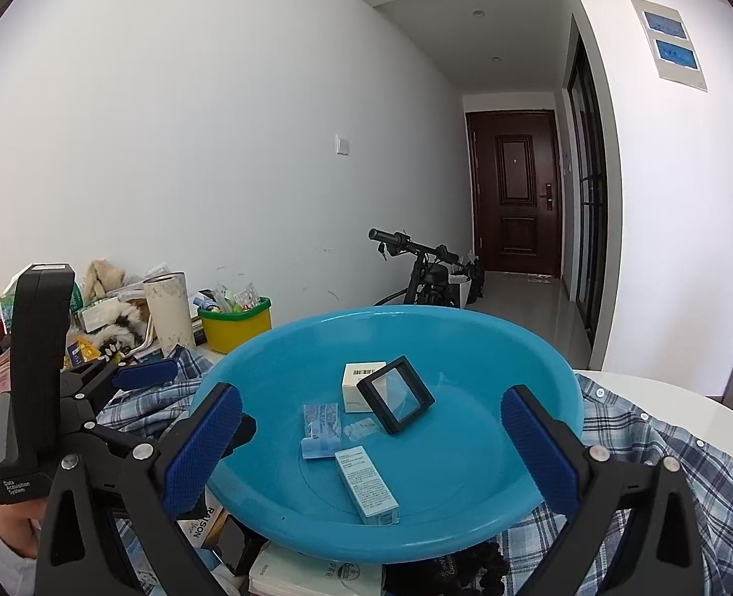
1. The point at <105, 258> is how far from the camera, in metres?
0.532 m.
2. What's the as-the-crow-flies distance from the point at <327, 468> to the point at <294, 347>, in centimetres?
15.9 cm.
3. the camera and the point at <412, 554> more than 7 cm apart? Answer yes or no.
Yes.
